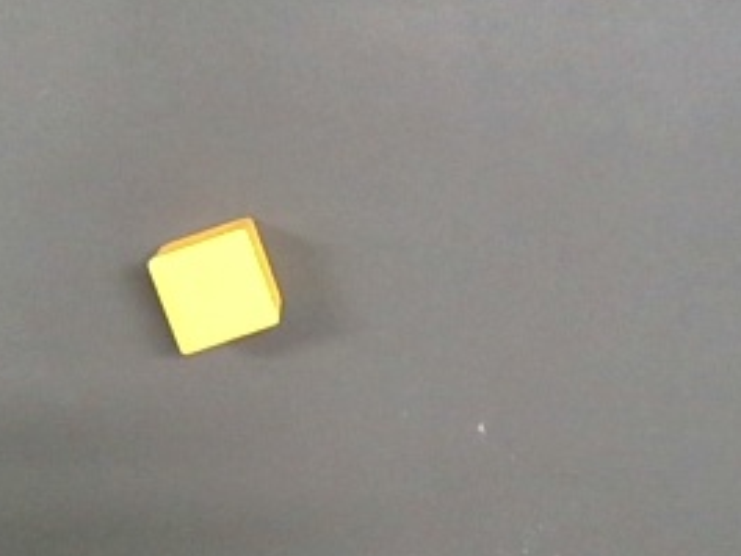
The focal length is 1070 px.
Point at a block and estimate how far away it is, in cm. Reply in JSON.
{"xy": [214, 275], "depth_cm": 51.1}
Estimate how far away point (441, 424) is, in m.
0.577
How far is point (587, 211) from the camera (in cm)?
56.0
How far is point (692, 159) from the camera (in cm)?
55.8
